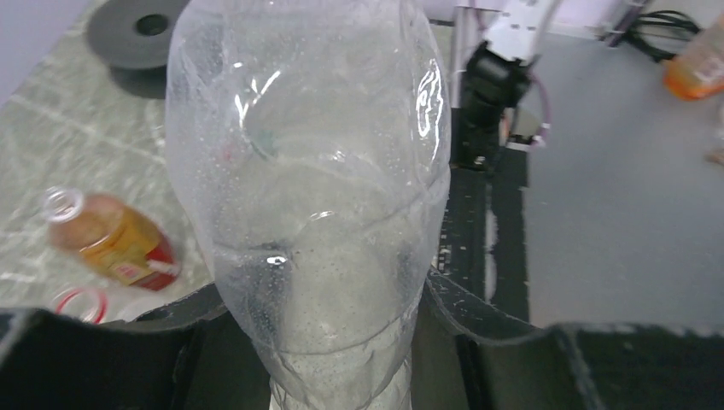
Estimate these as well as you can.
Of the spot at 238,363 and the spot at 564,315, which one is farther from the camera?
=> The spot at 564,315
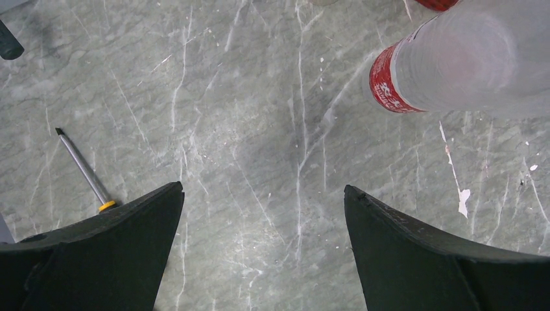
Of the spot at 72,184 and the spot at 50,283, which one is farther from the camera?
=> The spot at 72,184
